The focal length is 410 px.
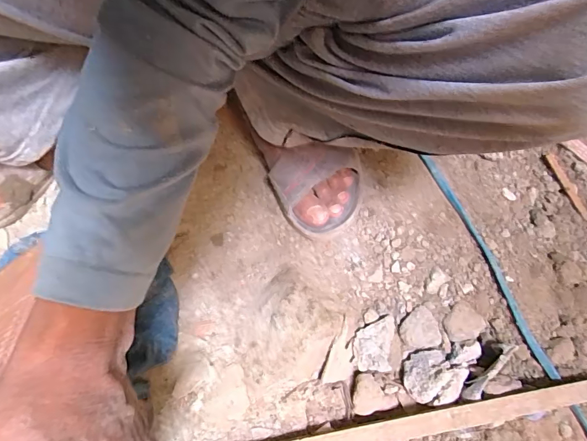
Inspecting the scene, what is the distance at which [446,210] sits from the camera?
0.445 m

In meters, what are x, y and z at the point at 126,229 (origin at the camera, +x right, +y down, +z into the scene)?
(-0.083, 0.005, 0.226)

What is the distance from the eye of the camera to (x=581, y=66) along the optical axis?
134 mm

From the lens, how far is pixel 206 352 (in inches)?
16.77

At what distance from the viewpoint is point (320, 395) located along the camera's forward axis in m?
0.408

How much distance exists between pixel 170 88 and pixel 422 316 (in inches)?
12.55

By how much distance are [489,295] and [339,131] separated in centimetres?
24.0

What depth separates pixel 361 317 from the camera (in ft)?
1.381

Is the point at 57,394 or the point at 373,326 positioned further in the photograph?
the point at 373,326

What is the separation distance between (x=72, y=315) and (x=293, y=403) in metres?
0.259

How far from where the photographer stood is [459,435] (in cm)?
37.7

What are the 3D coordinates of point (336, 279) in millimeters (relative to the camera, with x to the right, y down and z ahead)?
(49, 64, 437)

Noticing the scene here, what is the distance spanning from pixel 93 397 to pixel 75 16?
0.304 meters

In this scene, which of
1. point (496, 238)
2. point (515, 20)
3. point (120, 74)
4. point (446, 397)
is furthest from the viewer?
point (496, 238)

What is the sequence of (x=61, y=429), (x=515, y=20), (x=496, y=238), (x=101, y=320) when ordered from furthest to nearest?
(x=496, y=238) → (x=101, y=320) → (x=61, y=429) → (x=515, y=20)

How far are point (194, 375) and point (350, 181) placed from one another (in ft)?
0.847

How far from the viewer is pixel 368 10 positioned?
0.633ft

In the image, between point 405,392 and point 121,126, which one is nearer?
point 121,126

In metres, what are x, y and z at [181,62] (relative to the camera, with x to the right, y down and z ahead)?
(-0.059, -0.088, 0.241)

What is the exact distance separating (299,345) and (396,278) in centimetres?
12.8

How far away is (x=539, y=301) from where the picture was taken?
401mm

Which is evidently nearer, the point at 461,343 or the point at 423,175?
the point at 461,343

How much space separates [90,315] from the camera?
21.3 centimetres
